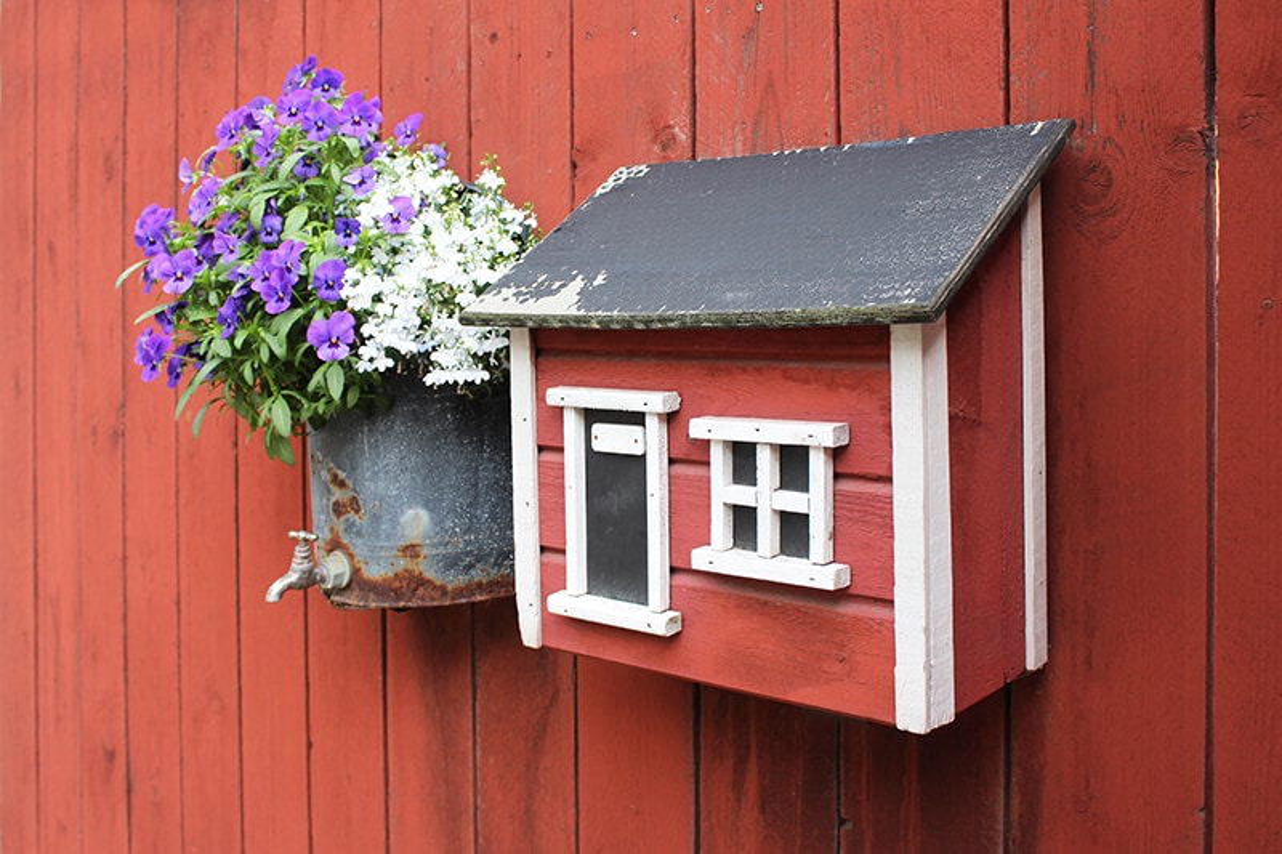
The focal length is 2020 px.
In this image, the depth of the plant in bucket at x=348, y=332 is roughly 1.9 meters.
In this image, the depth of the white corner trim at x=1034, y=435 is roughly 1.7 meters.
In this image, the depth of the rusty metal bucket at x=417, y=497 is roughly 2.0 meters.
